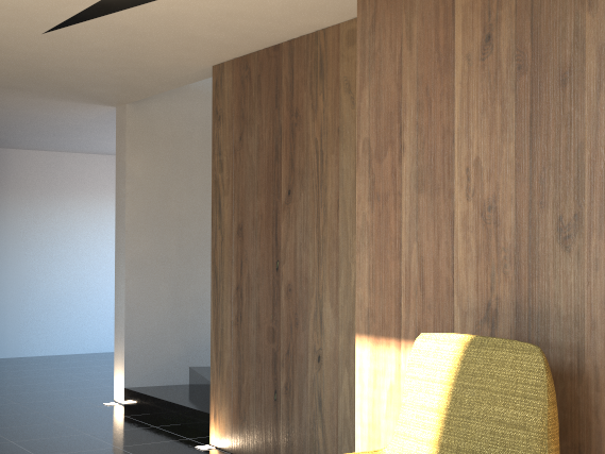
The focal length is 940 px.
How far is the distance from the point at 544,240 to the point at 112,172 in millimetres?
10348

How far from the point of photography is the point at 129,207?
27.6ft

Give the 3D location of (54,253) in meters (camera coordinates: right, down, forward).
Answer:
(-3.28, 0.35, 12.38)

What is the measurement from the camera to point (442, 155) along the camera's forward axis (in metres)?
3.55

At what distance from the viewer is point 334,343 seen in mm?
5443

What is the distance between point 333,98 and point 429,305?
220 centimetres

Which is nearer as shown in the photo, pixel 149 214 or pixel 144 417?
pixel 144 417

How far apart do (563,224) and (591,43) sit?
58cm

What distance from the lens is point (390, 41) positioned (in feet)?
12.5

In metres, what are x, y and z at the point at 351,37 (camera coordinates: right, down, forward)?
(0.28, -1.07, 5.37)

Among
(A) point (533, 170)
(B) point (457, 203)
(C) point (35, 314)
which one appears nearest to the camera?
(A) point (533, 170)

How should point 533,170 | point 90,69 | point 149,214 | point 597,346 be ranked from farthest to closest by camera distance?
point 149,214, point 90,69, point 533,170, point 597,346

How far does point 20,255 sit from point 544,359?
10.3m

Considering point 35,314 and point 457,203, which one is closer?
point 457,203

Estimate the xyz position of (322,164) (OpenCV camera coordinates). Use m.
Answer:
(0.12, -0.37, 5.57)

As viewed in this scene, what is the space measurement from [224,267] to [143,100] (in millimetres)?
2619

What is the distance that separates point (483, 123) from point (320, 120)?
2301 mm

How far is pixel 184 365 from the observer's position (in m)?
8.62

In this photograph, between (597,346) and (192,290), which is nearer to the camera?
(597,346)

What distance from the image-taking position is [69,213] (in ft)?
41.1

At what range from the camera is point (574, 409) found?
9.91 ft

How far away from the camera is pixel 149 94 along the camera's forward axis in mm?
7897

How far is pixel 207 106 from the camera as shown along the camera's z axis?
8.74 metres
